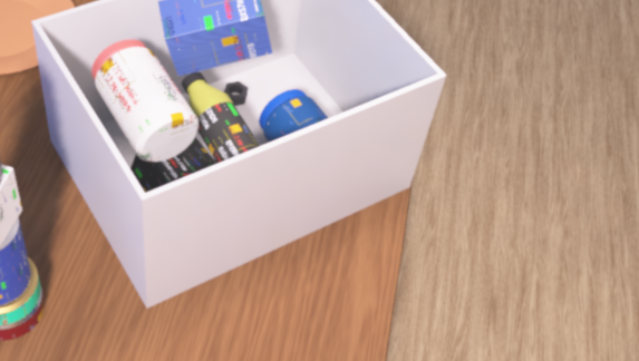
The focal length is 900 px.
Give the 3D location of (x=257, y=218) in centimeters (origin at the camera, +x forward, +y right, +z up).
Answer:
(108.2, -7.5, -4.6)

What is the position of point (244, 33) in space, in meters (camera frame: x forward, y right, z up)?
(1.098, -0.091, 0.179)

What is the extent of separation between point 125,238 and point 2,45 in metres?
0.456

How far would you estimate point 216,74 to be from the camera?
1.320 m

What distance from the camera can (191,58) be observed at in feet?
3.657

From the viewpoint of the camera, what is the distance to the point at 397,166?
1.190 meters

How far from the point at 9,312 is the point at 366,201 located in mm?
477

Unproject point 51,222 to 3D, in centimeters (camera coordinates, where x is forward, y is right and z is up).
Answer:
(114.8, -34.4, -5.4)

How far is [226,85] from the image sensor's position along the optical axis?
51.46 inches

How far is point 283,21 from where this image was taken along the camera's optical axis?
131.9 centimetres

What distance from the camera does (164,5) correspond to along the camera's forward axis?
1.096 meters

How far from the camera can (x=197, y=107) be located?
43.65 inches

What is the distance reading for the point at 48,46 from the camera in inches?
40.79

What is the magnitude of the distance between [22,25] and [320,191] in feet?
1.870

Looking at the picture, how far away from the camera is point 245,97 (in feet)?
4.290
